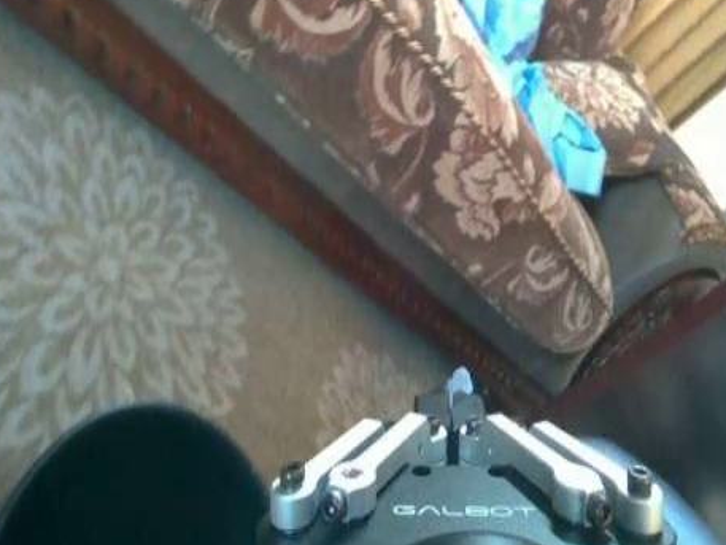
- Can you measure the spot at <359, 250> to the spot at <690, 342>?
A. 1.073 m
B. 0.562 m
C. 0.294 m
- B
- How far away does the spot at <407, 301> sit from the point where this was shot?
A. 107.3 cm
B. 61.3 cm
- A
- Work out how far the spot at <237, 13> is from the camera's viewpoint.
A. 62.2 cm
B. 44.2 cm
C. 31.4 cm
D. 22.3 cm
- A
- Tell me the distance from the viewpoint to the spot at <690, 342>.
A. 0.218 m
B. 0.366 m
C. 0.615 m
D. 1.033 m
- C
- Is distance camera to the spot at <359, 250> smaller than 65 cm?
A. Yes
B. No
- B
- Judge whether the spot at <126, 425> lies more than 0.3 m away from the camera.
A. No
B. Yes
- B
